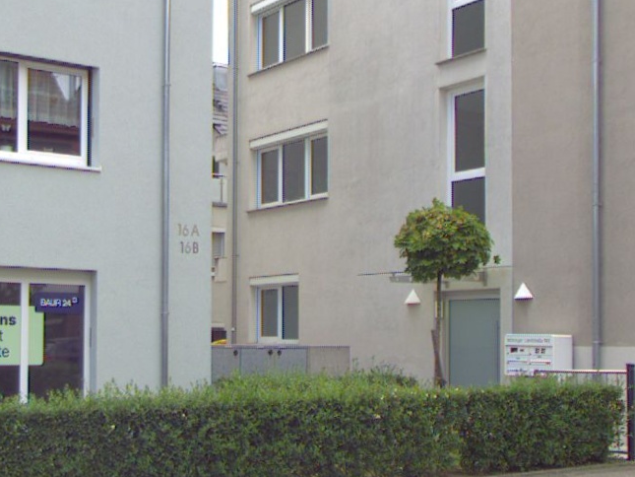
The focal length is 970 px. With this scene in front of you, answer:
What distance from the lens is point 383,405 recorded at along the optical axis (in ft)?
31.5

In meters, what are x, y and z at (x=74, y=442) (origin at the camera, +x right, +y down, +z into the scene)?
(-1.90, 1.54, 7.36)

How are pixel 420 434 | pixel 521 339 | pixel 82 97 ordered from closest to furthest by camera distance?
pixel 420 434 < pixel 82 97 < pixel 521 339

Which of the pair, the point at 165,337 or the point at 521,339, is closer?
the point at 165,337

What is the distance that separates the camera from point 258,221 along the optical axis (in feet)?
65.6

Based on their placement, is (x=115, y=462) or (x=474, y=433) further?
(x=474, y=433)

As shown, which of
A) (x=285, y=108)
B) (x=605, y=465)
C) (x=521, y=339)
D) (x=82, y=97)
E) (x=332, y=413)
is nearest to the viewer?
(x=332, y=413)

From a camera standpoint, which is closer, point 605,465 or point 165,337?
point 605,465

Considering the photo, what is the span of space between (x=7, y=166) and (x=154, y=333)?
303 centimetres

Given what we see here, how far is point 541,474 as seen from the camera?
33.6ft

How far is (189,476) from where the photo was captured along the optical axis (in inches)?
320

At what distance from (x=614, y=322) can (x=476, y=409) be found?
4476mm

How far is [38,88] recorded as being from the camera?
42.1 ft

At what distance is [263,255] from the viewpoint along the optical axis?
65.2 ft

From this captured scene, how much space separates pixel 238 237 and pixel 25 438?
1346 centimetres

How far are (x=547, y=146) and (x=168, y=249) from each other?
5710mm

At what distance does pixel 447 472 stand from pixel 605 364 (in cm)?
482

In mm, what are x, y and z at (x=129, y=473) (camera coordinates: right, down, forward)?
(-1533, 1835, 7689)

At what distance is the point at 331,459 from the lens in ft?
31.1

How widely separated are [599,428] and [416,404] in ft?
9.40

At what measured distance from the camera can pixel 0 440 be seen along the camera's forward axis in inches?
274

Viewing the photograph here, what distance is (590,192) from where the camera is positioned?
14350 mm

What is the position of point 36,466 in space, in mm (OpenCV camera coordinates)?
(-2188, 1711, 7259)
